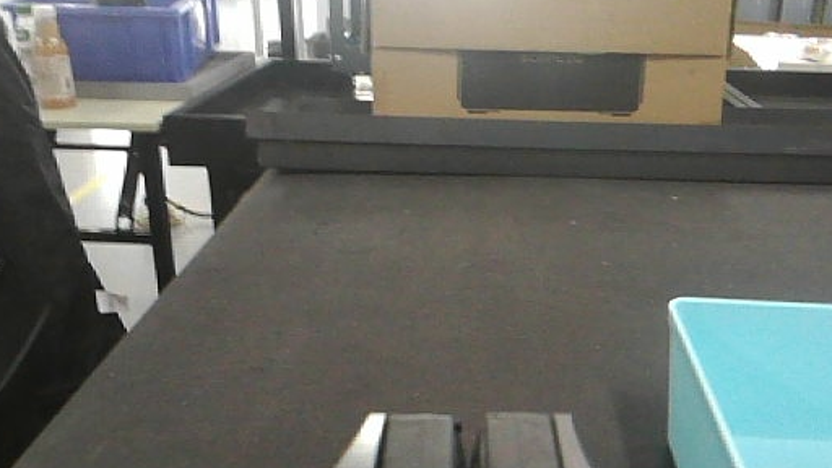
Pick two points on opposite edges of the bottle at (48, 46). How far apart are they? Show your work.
Real size ≈ 17.5 cm
Endpoints: (41, 4), (58, 107)
Size in the image = √((58 - 41)² + (107 - 4)²) = 104 px
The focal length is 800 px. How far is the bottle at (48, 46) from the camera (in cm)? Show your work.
Distance = focal length × real size / size in the image = 800 × 17.5 / 104 = 134.6 cm
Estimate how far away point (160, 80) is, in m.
1.495
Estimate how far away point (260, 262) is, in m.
0.770
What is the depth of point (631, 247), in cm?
81.4
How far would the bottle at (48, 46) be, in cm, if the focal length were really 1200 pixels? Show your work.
Distance = focal length × real size / size in the image = 1200 × 17.5 / 104 = 201.9 cm
